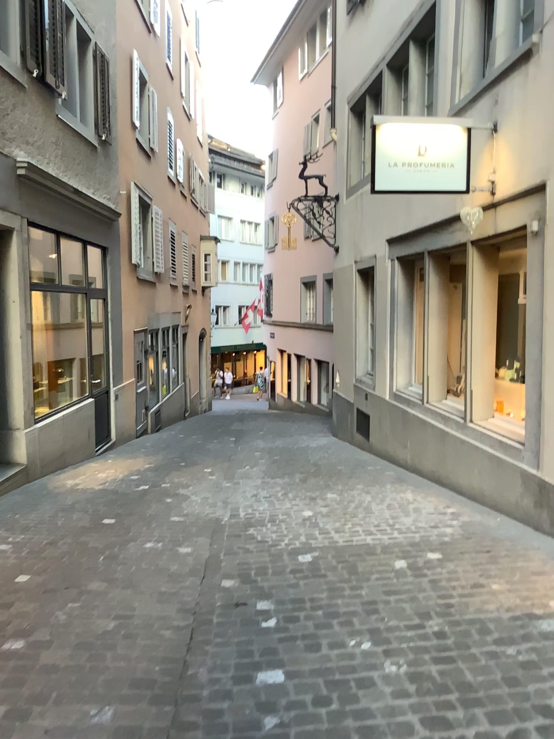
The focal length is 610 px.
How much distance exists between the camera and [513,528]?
448 centimetres

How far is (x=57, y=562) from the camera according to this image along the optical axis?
3.79m

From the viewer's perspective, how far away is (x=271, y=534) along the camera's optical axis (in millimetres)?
4504

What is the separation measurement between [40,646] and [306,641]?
1181 millimetres

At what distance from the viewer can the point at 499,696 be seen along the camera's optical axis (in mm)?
2291

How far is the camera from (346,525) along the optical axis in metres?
4.68

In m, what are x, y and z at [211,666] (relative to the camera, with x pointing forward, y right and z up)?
(2.59, -0.28, -1.29)

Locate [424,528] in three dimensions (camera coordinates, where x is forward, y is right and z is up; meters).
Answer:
(4.56, 1.11, -1.24)

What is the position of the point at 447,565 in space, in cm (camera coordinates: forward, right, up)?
(372, 104, -125)

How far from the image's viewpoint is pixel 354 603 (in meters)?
3.20

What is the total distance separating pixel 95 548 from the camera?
4.09 metres

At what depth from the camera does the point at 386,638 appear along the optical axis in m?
2.80

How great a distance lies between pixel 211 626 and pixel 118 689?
661mm

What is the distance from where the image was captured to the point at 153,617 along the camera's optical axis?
3047mm

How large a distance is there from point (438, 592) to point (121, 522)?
253 centimetres
